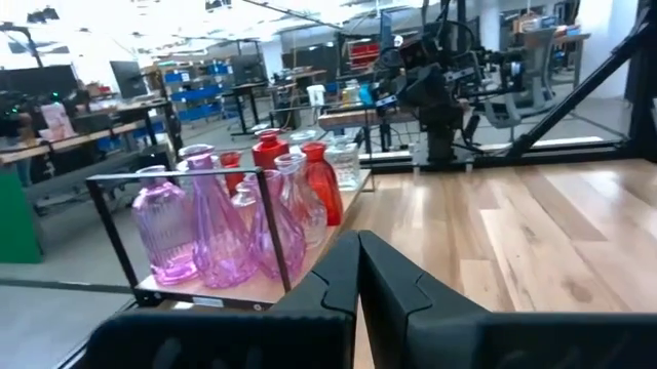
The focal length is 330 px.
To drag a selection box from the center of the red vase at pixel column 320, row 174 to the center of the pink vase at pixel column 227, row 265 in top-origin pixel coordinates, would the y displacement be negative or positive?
positive
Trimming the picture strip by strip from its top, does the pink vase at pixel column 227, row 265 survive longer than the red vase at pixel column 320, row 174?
yes
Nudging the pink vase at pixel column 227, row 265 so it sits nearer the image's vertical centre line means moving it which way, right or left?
right
